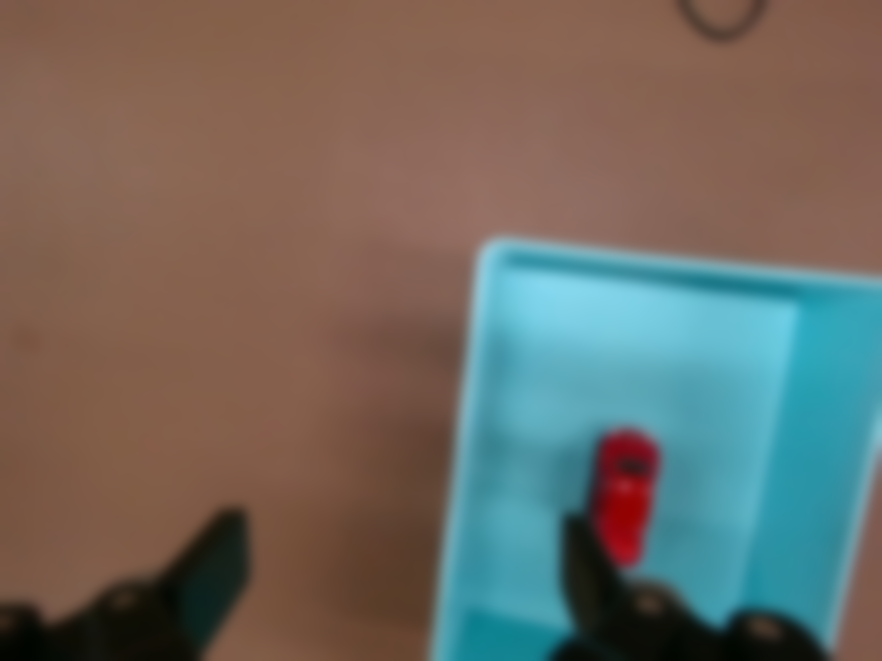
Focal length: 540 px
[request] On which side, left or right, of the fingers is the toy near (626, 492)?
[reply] Right
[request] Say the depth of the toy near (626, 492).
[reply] 38.7 cm
